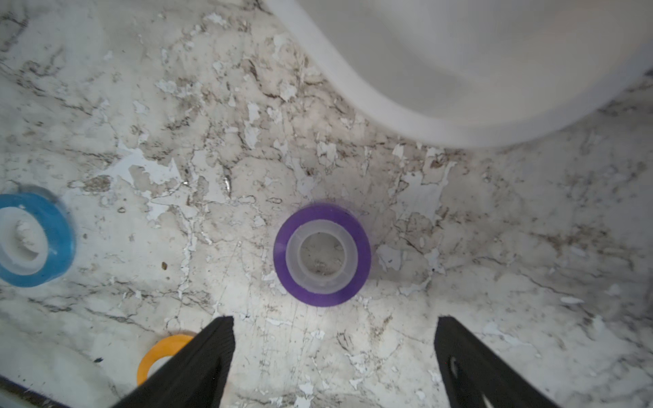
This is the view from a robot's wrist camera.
gripper tip distance to the purple tape roll at pixel (322,255): 1.7 inches.
